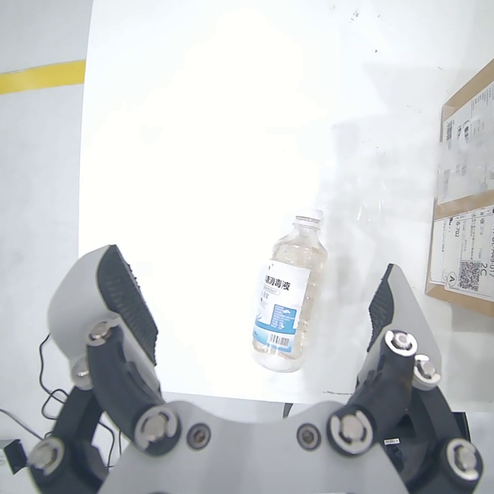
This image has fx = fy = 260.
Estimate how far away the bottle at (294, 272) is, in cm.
28.3
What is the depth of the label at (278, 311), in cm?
27.5
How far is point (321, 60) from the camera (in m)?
0.327
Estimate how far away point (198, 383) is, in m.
0.352
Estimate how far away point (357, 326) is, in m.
0.329
